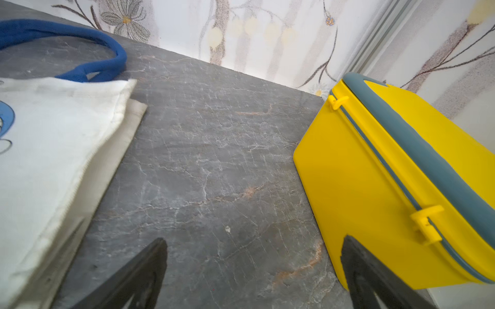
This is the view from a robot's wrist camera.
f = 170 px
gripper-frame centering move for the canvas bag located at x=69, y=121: Left 8.2 inches, up 1.1 inches.
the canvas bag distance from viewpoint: 7.8 inches.
